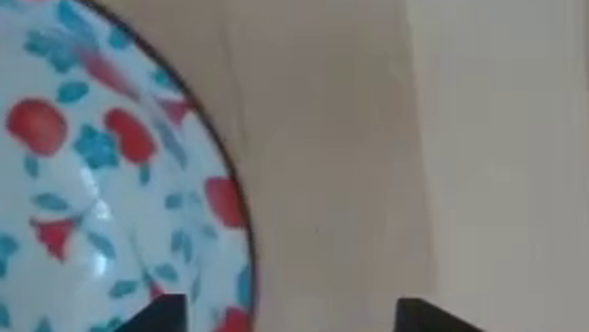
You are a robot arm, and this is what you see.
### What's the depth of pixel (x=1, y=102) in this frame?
around 16.3 cm

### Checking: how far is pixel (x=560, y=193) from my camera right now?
around 19.1 cm

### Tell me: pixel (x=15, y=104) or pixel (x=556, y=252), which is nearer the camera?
pixel (x=15, y=104)

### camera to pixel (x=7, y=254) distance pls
around 17.2 cm

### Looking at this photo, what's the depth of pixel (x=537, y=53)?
around 18.0 cm

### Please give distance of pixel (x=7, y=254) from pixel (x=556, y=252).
around 14.9 cm

